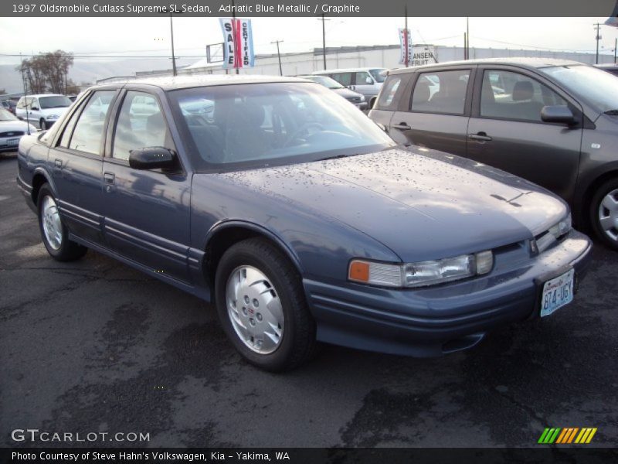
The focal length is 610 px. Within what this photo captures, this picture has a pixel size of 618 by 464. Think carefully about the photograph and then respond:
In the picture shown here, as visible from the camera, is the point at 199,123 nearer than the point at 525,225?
No

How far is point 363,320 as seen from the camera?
8.91 feet

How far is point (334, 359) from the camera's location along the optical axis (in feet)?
11.0

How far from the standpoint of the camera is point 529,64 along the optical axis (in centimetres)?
545

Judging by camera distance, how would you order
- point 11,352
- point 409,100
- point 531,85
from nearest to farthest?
point 11,352 → point 531,85 → point 409,100

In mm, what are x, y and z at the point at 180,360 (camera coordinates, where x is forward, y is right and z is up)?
(3457, -725, -725)

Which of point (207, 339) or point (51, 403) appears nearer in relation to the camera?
point (51, 403)

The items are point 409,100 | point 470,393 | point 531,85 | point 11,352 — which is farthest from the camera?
point 409,100

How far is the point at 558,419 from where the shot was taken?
2670 mm

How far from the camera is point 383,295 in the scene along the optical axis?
2652mm

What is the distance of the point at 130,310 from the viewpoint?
425 centimetres

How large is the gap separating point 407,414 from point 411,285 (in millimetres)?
615

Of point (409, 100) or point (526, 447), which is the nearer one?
point (526, 447)

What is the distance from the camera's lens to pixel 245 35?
2703cm

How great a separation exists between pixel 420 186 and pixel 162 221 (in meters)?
1.53

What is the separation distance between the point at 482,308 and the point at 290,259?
0.92 m

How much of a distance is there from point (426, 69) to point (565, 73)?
1.43m

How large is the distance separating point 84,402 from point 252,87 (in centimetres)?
224

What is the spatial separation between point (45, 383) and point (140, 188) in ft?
4.14

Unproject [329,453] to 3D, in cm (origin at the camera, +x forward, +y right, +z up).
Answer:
(254, 8, -92)

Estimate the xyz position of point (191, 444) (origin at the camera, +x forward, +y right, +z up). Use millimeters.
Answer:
(2658, -507, -919)

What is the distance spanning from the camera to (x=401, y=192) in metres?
3.16

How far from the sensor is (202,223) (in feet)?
11.1
